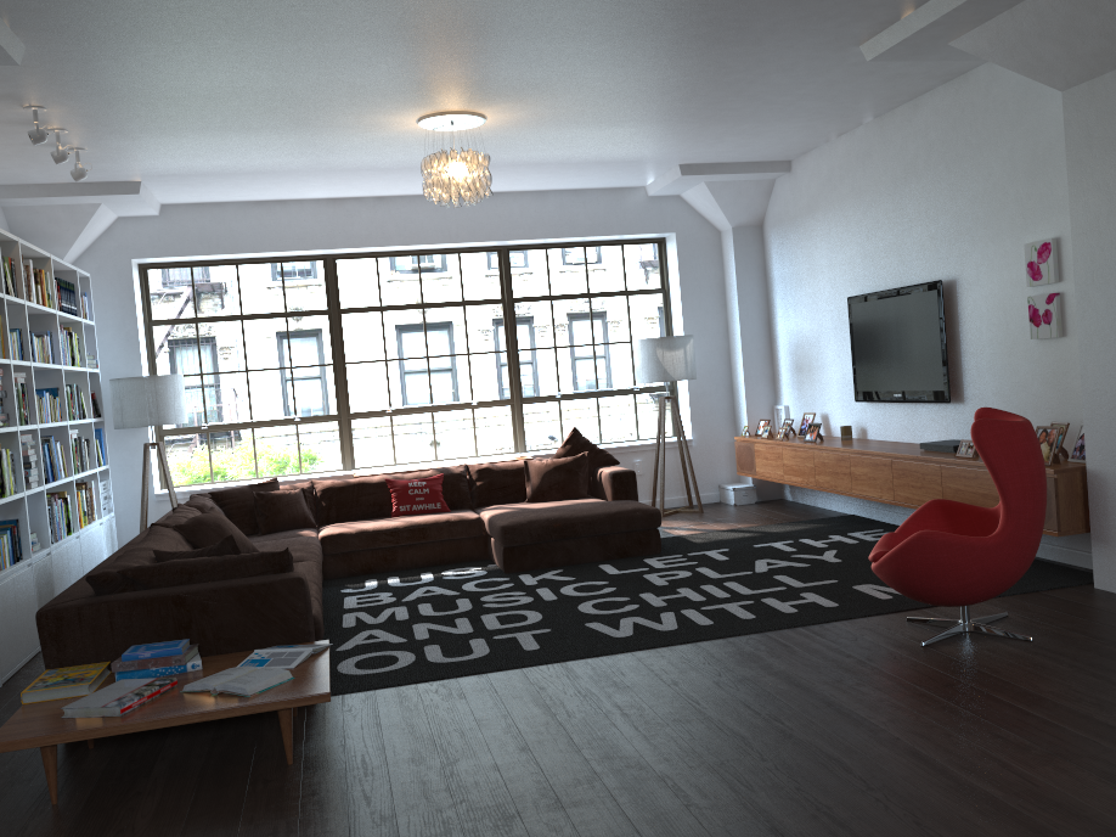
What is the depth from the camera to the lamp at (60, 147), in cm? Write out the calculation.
Edge pixels: (53, 127), (60, 163)
Real span across the line of sight: about 21.6 cm
Apparent span = sqrt((60 - 53)^2 + (163 - 127)^2) = 37 px
Focal length: about 1080 px
Depth = focal length * real span / apparent span = 1080 * 21.6 / 37 = 630.5 cm
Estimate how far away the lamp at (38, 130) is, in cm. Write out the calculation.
Edge pixels: (25, 104), (45, 141)
Real span across the line of sight: about 22.5 cm
Apparent span = sqrt((45 - 25)^2 + (141 - 104)^2) = 42 px
Depth = focal length * real span / apparent span = 1080 * 22.5 / 42 = 578.6 cm
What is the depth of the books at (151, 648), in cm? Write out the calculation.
Edge pixels: (121, 655), (190, 647)
Real span across the line of sight: about 28.0 cm
Apparent span = sqrt((190 - 121)^2 + (655 - 647)^2) = 69 px
Depth = focal length * real span / apparent span = 1080 * 28.0 / 69 = 438.3 cm
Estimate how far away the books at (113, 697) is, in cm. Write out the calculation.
Edge pixels: (63, 717), (177, 680)
Real span across the line of sight: about 43.1 cm
Apparent span = sqrt((177 - 63)^2 + (717 - 680)^2) = 120 px
Depth = focal length * real span / apparent span = 1080 * 43.1 / 120 = 387.9 cm
